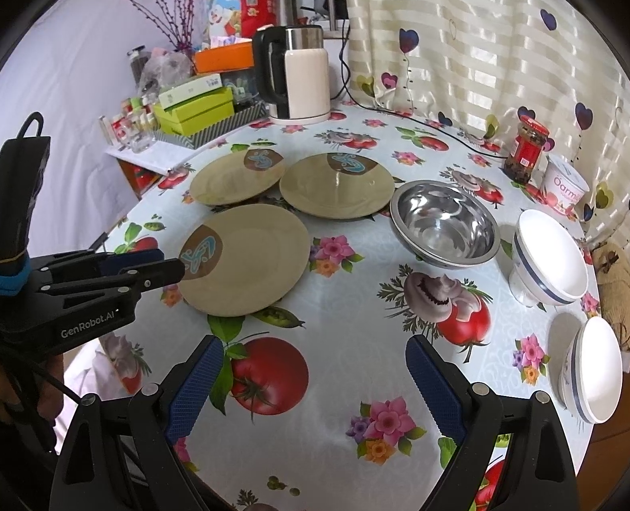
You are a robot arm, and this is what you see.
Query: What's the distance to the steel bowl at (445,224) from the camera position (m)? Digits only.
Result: 0.272
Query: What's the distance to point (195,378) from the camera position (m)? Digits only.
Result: 0.078
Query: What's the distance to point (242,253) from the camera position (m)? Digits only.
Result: 0.263
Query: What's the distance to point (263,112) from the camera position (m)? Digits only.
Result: 0.562
